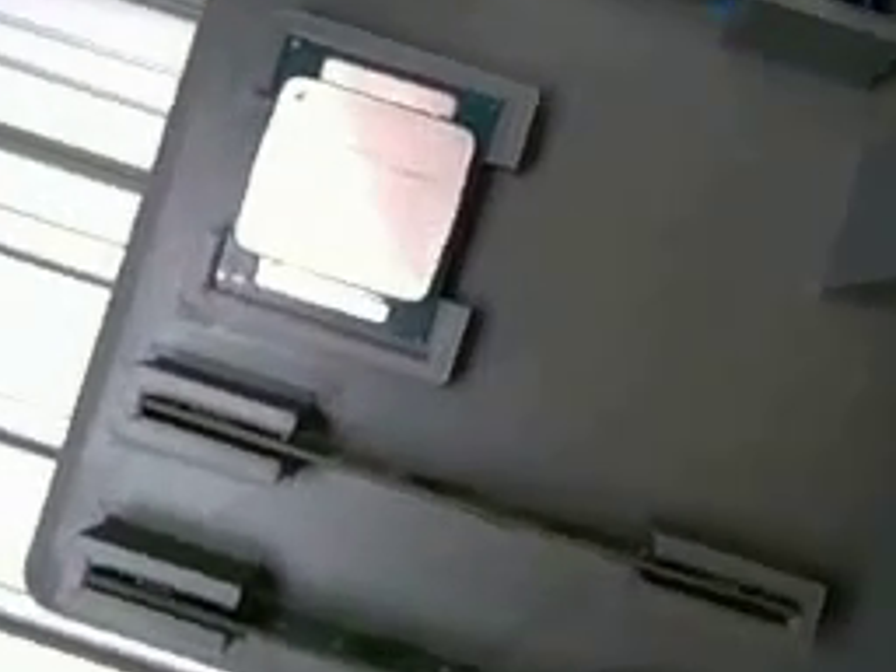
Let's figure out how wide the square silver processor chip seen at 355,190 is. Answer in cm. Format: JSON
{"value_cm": 4.2}
